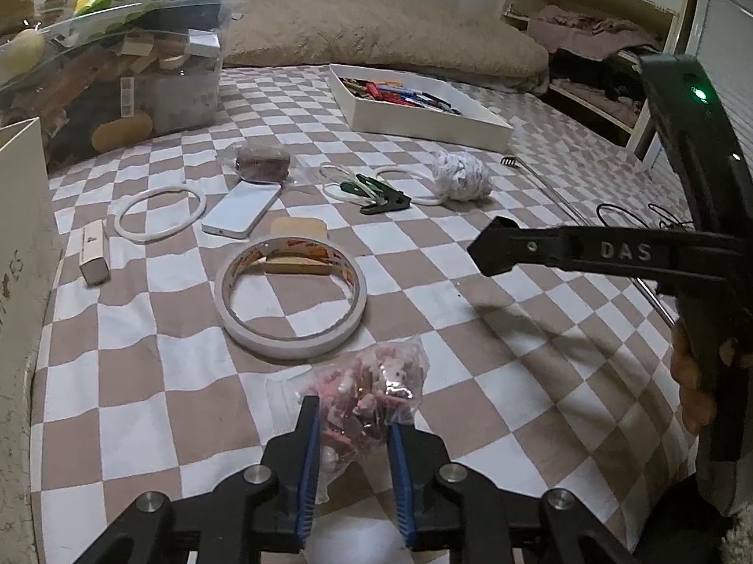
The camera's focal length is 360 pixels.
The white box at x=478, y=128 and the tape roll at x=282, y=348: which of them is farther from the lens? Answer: It would be the white box.
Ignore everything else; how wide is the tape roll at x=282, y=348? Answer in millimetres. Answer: roughly 87 millimetres
